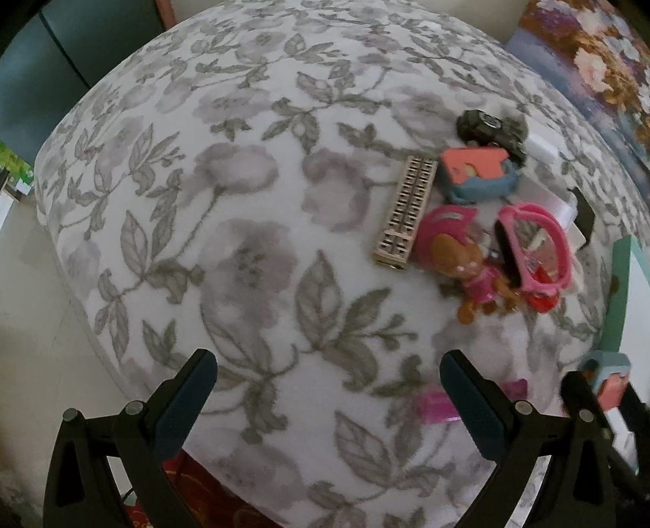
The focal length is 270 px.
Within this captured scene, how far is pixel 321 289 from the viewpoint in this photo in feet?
0.496

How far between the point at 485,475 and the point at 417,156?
24.3 cm

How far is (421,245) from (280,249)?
0.081 metres

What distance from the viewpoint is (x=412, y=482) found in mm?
117

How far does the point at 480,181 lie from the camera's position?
0.154 meters

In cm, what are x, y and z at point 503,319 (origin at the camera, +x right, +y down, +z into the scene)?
(12.1, 3.6, 14.7)

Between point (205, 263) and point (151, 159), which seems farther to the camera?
point (151, 159)

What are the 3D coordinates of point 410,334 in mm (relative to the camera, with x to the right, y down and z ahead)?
(50, 41, 145)

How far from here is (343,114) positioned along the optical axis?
18.8 centimetres

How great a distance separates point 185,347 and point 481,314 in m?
0.189

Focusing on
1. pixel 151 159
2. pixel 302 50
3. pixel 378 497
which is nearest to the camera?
pixel 378 497

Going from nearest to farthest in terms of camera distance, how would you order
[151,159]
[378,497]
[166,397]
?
[166,397], [378,497], [151,159]

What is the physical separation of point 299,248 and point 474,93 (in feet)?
0.776

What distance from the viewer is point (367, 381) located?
137 mm

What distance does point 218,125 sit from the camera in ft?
0.610

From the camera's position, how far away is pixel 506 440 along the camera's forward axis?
0.164 ft

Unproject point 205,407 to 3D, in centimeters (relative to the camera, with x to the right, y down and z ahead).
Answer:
(-7.2, 8.5, 13.0)

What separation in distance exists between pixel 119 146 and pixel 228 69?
5.44 inches

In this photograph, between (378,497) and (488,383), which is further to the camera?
(378,497)

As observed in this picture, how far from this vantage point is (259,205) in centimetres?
16.5

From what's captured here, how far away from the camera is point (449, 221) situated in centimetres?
12.1

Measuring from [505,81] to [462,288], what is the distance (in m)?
0.310

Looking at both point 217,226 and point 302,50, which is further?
point 302,50
